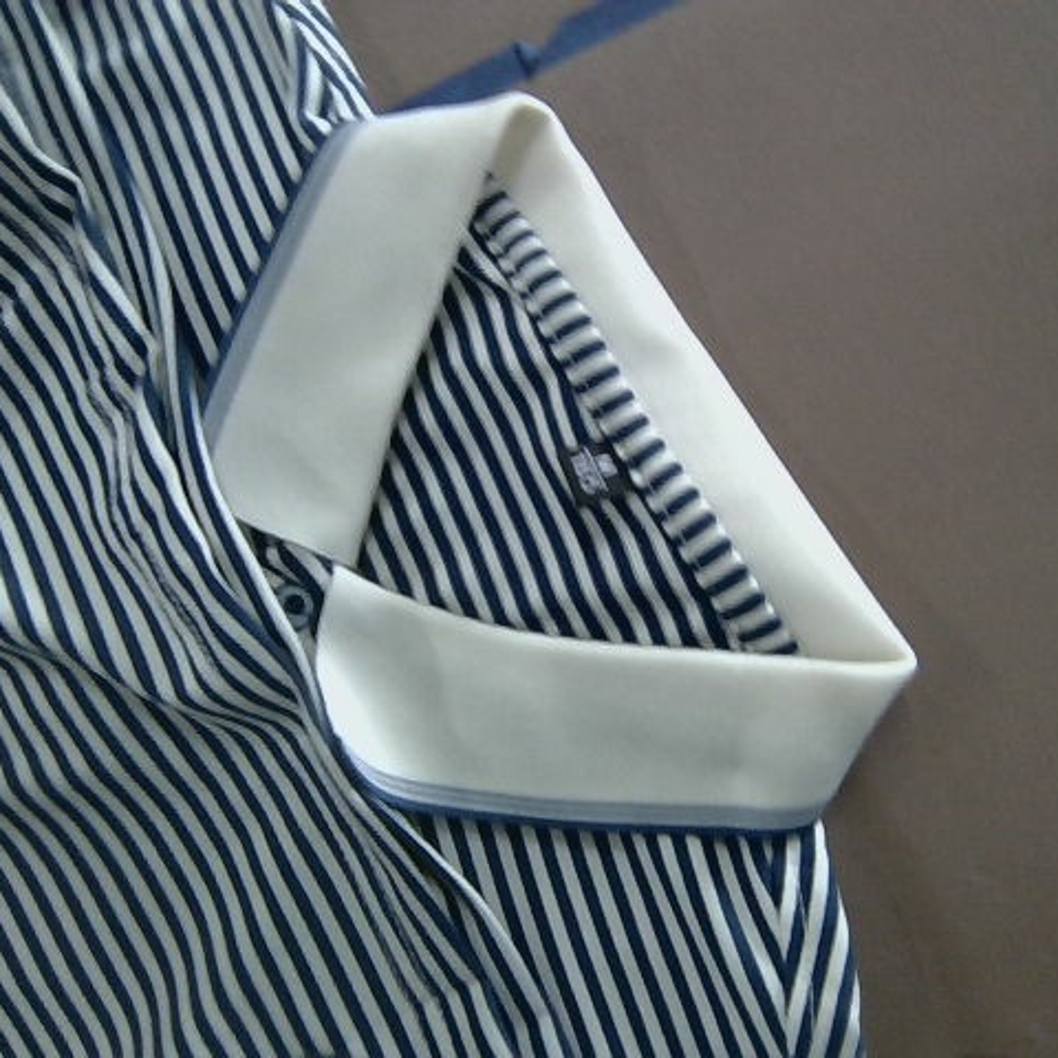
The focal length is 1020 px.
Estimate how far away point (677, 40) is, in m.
0.24
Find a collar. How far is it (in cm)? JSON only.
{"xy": [461, 715], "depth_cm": 22.8}
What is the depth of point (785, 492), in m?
0.23
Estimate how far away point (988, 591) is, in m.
0.23
